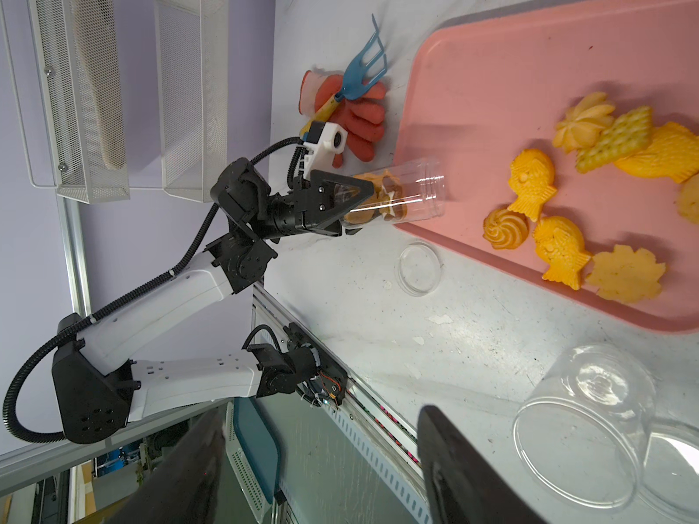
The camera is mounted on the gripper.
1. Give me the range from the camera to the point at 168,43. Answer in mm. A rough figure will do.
493
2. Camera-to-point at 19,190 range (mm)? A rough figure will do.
445
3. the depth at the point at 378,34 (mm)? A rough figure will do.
416
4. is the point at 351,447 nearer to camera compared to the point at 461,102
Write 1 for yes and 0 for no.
0
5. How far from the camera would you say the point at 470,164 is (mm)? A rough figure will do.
346
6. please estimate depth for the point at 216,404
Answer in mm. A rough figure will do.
1103
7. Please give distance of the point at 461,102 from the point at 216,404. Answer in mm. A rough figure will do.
1207
